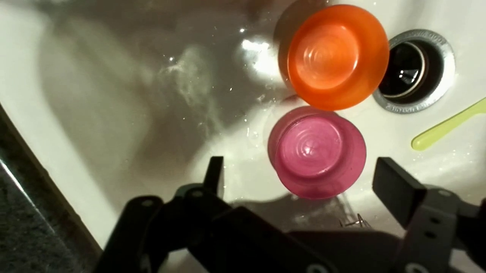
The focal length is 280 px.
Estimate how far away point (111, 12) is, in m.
0.307
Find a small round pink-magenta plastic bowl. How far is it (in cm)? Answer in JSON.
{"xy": [315, 151], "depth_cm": 38.5}
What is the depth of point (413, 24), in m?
0.347
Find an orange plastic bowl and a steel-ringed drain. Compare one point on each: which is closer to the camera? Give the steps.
Orange plastic bowl: pixel (338, 57), depth ≈ 33.5 cm
Steel-ringed drain: pixel (415, 74), depth ≈ 37.7 cm
Depths: 33.5 < 37.7
Answer: orange plastic bowl
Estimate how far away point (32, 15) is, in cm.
22.6
